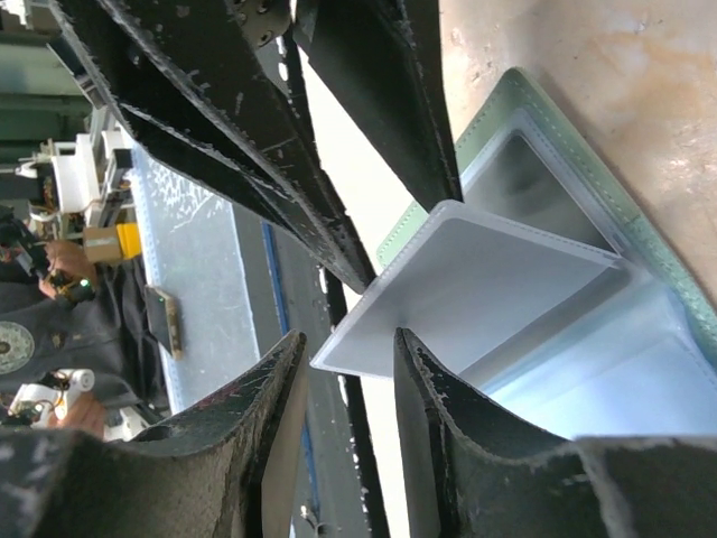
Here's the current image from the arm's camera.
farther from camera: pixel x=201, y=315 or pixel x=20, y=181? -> Pixel x=20, y=181 is more distant.
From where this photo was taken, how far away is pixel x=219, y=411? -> Maybe 3.3 inches.
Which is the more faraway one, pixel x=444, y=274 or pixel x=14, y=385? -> It's pixel x=14, y=385.
